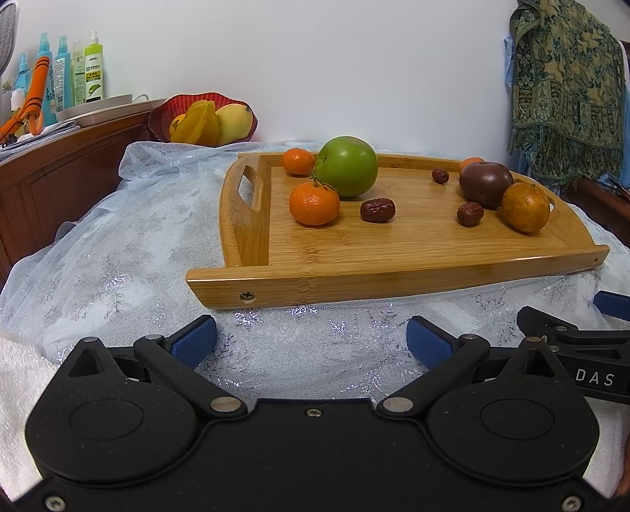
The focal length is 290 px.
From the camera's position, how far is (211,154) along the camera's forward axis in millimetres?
407

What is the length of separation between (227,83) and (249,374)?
0.683 m

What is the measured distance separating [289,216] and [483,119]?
2.429 feet

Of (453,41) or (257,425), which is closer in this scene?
(257,425)

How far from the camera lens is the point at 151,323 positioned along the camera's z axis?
15.2cm

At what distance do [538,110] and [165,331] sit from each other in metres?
0.873

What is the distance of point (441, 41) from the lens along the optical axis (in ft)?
1.856

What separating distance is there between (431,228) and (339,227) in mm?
82

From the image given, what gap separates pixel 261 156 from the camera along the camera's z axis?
1.160 ft

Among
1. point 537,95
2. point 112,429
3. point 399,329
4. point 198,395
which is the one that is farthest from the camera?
point 537,95

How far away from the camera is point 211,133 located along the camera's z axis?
460mm

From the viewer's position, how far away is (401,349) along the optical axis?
0.479ft

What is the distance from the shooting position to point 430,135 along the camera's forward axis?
0.702 m

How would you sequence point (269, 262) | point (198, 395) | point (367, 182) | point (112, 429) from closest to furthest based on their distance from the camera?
point (112, 429) → point (198, 395) → point (269, 262) → point (367, 182)

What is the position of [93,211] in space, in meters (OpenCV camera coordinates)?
(-0.274, -0.045, 0.287)

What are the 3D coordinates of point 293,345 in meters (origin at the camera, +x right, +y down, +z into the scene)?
(-0.011, 0.050, 0.147)

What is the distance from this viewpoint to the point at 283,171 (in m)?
0.350

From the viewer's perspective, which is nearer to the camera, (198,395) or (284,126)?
(198,395)

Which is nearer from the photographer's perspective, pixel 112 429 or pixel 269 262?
pixel 112 429

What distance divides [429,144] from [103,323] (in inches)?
31.14

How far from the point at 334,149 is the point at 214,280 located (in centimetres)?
16.4

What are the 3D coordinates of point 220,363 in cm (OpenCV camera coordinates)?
(-4.7, 5.8, 13.4)

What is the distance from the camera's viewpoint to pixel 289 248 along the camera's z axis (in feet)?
0.676
